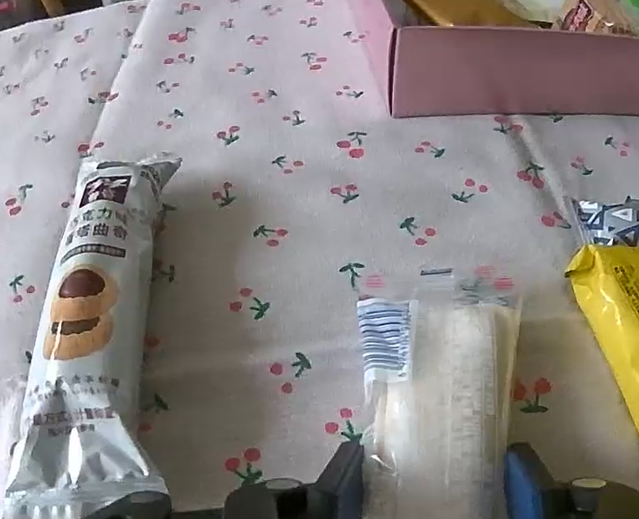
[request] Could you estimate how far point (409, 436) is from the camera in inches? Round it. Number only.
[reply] 6
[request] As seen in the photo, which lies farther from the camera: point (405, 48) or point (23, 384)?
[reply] point (405, 48)
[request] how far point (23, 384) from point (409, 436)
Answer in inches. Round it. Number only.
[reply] 5
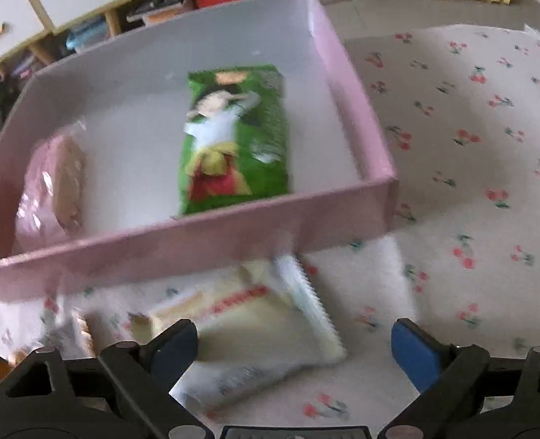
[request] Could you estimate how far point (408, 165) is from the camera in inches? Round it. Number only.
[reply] 8
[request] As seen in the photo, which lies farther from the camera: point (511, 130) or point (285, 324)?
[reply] point (511, 130)
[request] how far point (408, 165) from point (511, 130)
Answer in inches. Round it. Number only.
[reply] 3
